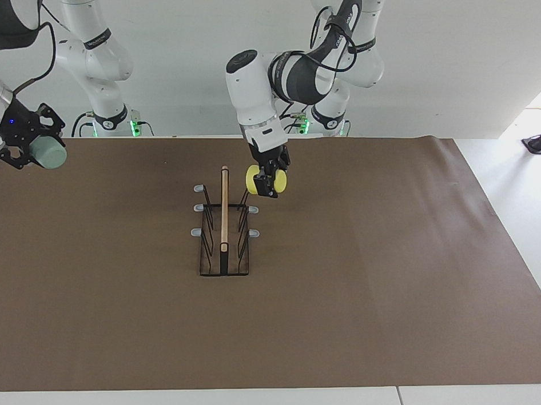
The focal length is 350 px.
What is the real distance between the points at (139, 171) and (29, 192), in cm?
33.9
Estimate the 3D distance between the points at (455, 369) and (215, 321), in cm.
57.0
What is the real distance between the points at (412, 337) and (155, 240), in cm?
70.4
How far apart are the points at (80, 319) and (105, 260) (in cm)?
16.6
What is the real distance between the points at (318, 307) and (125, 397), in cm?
50.3
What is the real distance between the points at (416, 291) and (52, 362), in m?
0.92
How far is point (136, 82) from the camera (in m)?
1.77
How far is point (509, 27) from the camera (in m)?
1.61
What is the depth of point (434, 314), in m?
0.89
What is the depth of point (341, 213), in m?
1.07
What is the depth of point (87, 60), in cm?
107.9
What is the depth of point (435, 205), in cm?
109.4
